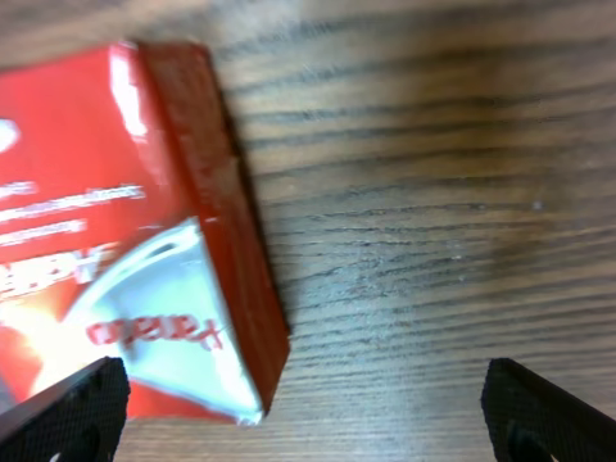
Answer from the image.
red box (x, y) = 85,231
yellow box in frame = No
